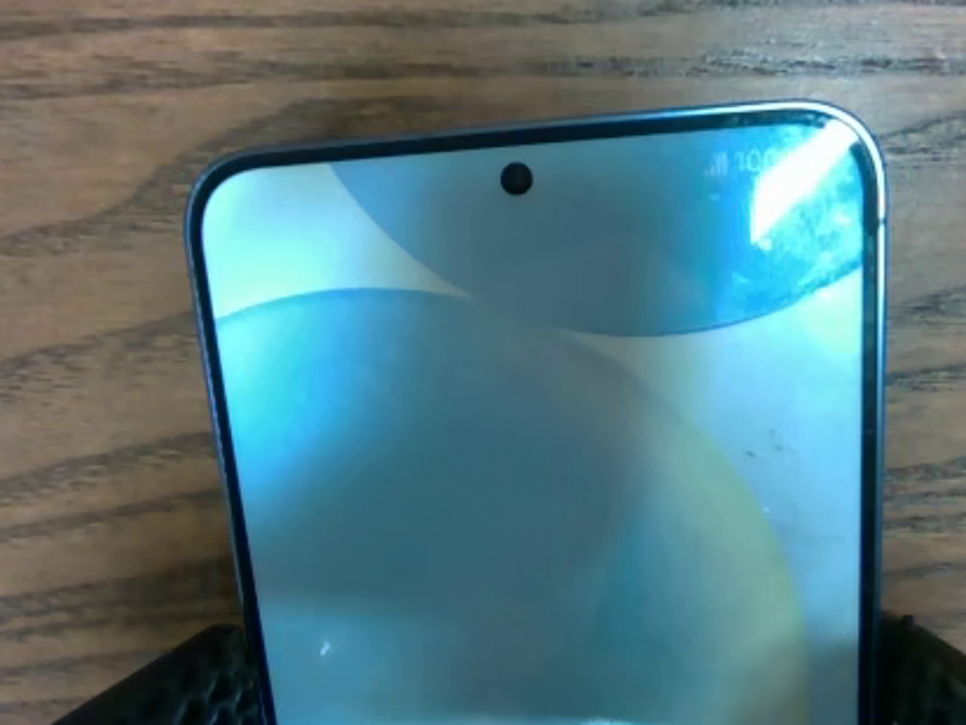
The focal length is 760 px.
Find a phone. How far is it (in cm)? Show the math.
Pixel: (541, 316)
Opposite edges: (222, 464), (879, 460)
Span in pixels = √((879 - 222)² + (464 - 460)²) = 657 px
True span ≈ 7.3 cm
Distance = focal length · true span / span in pixels = 760 · 7.3 / 657 = 8.4 cm
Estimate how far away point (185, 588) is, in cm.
10.2
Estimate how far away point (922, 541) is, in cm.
9.4
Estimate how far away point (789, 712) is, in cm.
8.8
